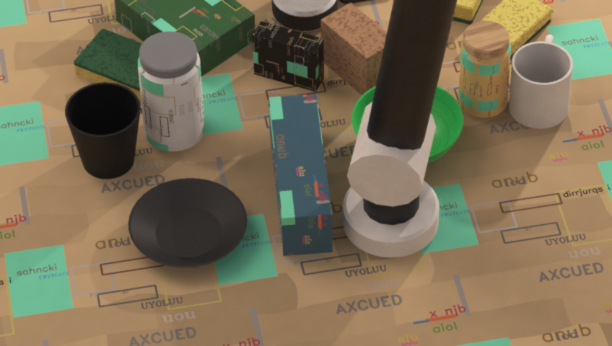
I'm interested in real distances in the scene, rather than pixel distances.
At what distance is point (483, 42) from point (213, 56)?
0.355 metres

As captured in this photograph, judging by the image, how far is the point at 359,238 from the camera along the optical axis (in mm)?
2833

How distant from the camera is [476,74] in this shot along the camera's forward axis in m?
2.930

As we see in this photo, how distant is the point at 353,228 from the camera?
9.288 feet

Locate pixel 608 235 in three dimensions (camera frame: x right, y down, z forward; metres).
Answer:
(0.359, 0.074, 2.859)

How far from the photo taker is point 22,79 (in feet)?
10.002

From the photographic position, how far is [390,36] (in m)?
2.622

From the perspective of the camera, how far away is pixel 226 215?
2.877 meters

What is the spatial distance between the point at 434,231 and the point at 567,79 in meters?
0.261

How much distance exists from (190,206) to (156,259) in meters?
0.103

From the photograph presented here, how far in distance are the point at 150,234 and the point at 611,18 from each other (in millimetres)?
684

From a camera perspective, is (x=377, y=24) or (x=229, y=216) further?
(x=377, y=24)

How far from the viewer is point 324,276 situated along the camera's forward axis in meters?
2.824

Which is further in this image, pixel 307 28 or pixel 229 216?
pixel 307 28

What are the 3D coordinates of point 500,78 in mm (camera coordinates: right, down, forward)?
(237, -115, 2940)

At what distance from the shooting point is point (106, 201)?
2908mm

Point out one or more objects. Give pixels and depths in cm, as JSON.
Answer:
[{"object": "jar", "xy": [171, 91], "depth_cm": 287.6}, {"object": "plate", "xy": [188, 223], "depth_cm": 287.7}]
